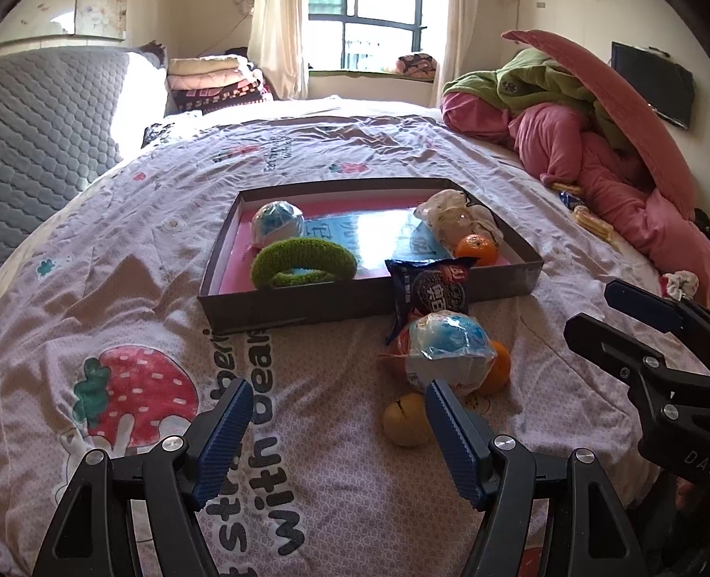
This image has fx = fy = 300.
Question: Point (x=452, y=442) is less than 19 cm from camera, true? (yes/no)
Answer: Yes.

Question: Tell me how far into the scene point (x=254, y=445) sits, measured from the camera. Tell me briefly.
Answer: 14.8 cm from the camera.

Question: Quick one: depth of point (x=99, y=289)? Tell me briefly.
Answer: Close to 23.1 cm.

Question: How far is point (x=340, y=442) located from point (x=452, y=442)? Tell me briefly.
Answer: Roughly 9.2 cm.

